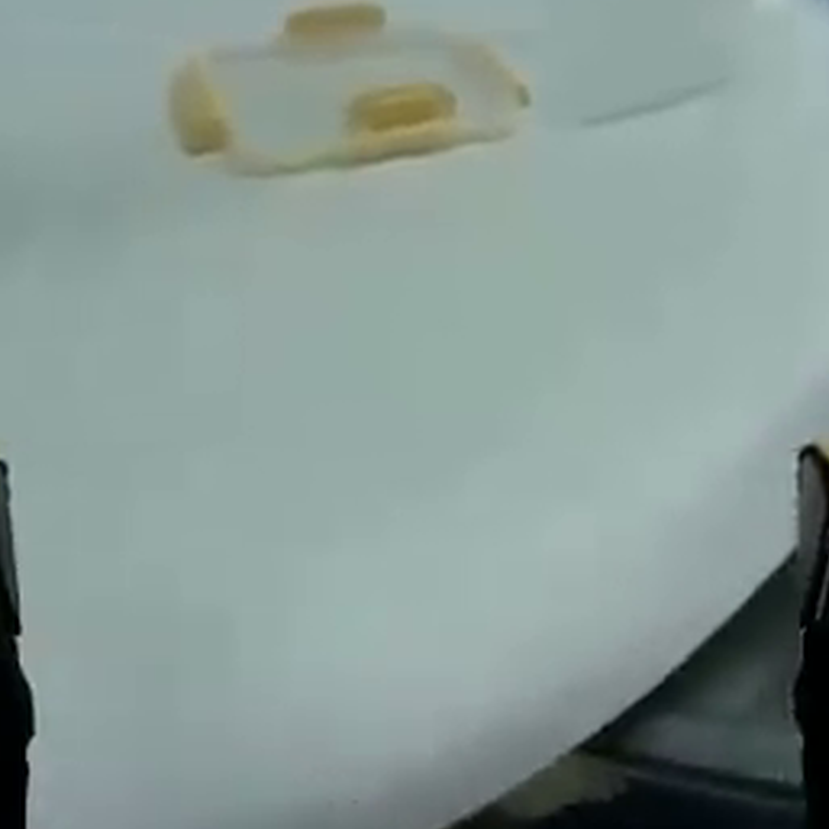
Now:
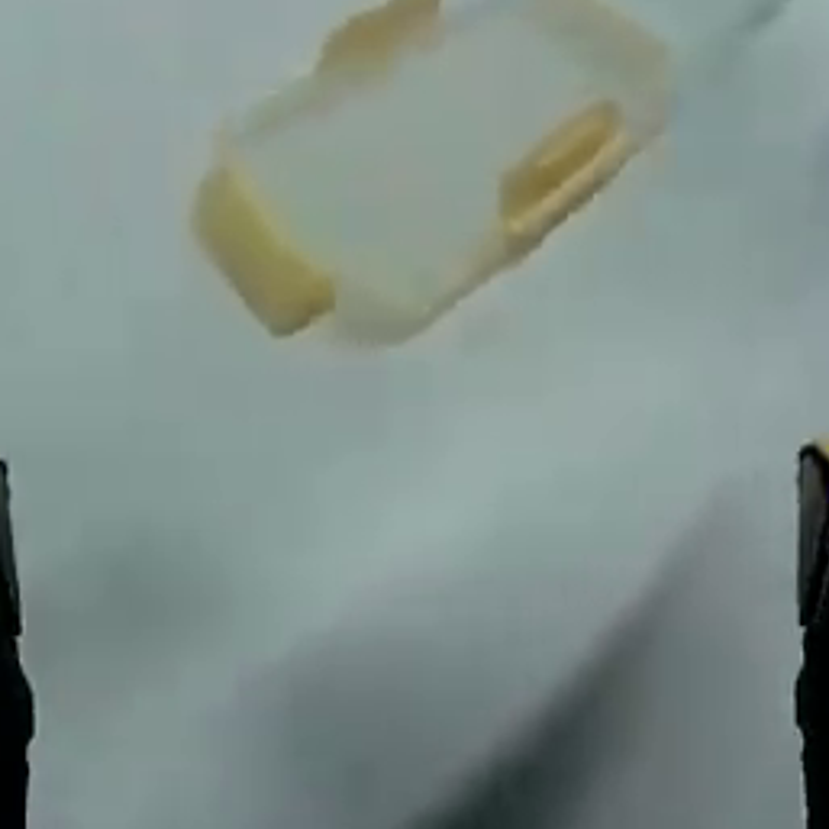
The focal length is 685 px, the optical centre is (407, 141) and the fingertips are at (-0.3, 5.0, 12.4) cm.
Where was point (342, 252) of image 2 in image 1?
[246, 127]
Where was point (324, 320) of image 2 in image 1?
[216, 154]
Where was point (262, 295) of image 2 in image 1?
[183, 129]
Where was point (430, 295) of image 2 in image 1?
[284, 158]
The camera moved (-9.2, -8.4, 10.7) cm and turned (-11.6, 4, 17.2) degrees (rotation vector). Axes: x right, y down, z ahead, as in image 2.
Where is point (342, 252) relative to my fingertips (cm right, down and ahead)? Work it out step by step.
Match in image 1: (246, 127)
Lens distortion: small
With the camera's turn undone = (246, 127) rotated by (11.6, -4, -17.2) degrees = (174, 44)
Parallax in y = 44 − 252 = -208 px
Pixels from centre = 44 − 141 = -97 px
Depth = (focal length × move down − pixels from centre × move ahead) ÷ parallax = (685 × (-8.4) − (-97) × 10.7) ÷ (-208) = (-5754 − (-1037.9)) ÷ (-208) = -4716.1 ÷ (-208) = 22.7 cm
Right of the camera = (x − centre x) × depth ÷ focal length = (342 − 407) × 22.7 ÷ 685 = -2.2 cm
Down from the camera = (y − centre y) × depth ÷ focal length = (252 − 141) × 22.7 ÷ 685 = 3.7 cm
From the fingertips = (right, down, depth) − fingertips = (-2.2, 3.7, 22.7) − (-0.3, 5.0, 12.4) = (-1.9, -1.3, 10.3) cm
Would closing now pinch that exact spot? no
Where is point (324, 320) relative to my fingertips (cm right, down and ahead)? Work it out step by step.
Match in image 1: (216, 154)
Lens distortion: small
With the camera's turn undone = (216, 154) rotated by (11.6, -4, -17.2) degrees = (154, 80)
Parallax in y = 80 − 320 = -240 px
Pixels from centre = 80 − 141 = -61 px
Depth = (focal length × move down − pixels from centre × move ahead) ÷ parallax = (685 × (-8.4) − (-61) × 10.7) ÷ (-240) = (-5754 − (-652.7)) ÷ (-240) = -5101.3 ÷ (-240) = 21.3 cm
Right of the camera ≈ -2.6 cm
Down from the camera ≈ 5.7 cm
From the fingertips = (right, down, depth) − fingertips = (-2.6, 5.7, 21.3) − (-0.3, 5.0, 12.4) = (-2.3, 0.7, 8.9) cm
Would closing now pinch that exact spot? no
